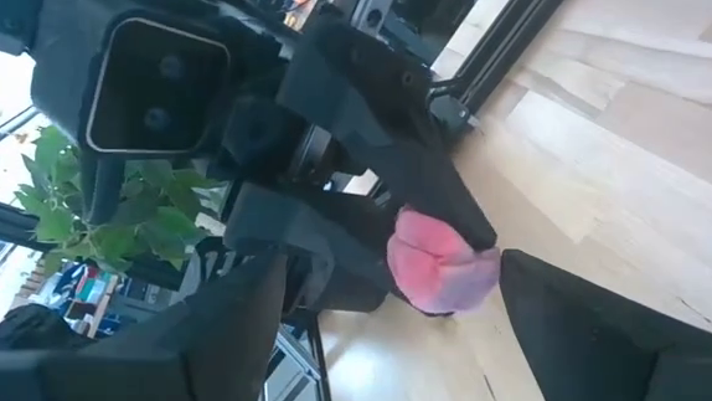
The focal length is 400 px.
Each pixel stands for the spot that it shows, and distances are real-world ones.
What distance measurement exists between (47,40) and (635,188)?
0.385 m

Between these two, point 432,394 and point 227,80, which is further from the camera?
point 432,394

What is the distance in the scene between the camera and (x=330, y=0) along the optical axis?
14.9 centimetres

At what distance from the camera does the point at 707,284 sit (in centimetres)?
25.8

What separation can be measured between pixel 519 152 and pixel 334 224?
0.376 metres

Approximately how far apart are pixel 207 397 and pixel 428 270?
62 millimetres

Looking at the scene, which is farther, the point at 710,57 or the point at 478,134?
the point at 478,134

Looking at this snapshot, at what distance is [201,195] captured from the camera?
0.382m

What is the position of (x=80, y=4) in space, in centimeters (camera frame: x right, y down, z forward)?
(-8.5, -6.0, 12.4)

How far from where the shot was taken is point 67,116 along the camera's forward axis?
0.123 m

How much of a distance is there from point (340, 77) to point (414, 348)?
0.405m

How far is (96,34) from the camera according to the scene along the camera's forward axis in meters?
0.118

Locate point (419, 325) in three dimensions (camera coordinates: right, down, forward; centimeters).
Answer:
(7.7, 14.9, 47.7)

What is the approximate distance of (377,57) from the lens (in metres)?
0.140

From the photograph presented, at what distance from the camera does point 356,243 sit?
132 millimetres

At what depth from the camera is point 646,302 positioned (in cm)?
28.4

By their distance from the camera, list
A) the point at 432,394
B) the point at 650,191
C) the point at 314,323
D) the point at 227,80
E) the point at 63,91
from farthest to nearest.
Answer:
the point at 314,323, the point at 432,394, the point at 650,191, the point at 227,80, the point at 63,91

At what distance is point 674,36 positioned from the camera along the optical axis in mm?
348

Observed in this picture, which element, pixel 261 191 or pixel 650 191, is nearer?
pixel 261 191

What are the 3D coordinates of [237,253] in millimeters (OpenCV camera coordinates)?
(-49, 22, 167)

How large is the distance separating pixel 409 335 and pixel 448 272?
0.407m

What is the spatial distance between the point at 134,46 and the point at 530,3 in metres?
0.545

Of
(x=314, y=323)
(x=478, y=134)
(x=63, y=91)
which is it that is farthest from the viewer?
(x=314, y=323)
